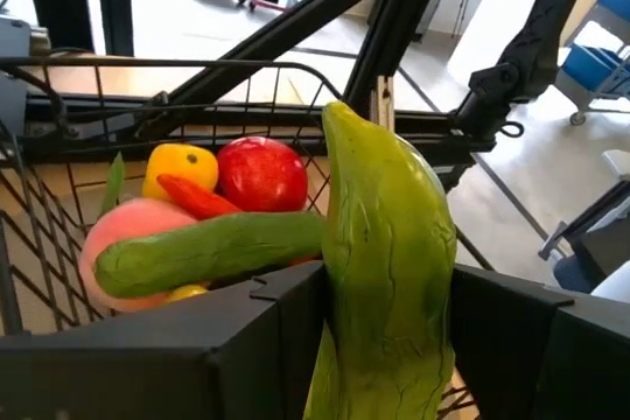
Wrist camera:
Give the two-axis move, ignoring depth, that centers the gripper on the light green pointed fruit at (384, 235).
Getting the TCP in line with the light green pointed fruit at (384, 235) takes 2 mm left and 19 mm up.
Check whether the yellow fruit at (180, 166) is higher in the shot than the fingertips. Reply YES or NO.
YES.
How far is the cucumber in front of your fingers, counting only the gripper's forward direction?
The forward distance from the fingertips along the approach axis to the cucumber is 91 mm.
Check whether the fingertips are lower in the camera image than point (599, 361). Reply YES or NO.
NO.
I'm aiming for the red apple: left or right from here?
Relative to my fingers, the red apple is on my left.
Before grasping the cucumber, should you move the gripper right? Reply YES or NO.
NO
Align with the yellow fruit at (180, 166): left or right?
From the hand's current position, the yellow fruit at (180, 166) is to the left.
